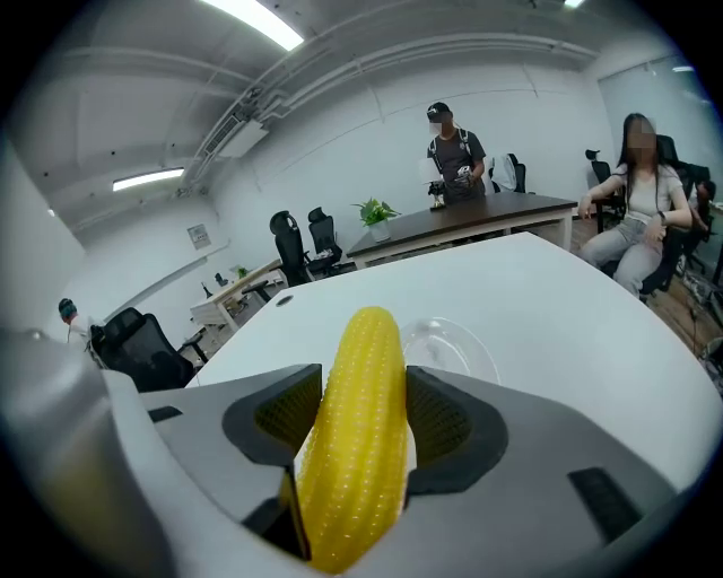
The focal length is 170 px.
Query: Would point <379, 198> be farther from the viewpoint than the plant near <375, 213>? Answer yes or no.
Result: yes
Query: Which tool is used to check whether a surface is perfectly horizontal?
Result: A spirit level
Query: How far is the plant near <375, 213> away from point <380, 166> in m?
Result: 2.13 m
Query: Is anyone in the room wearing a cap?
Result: Yes, the standing person is.
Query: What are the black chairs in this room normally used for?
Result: They are used for sitting on, usually while working at a desk.
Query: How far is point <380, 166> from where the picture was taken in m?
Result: 2.35 m
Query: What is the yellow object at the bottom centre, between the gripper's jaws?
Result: An ear of corn
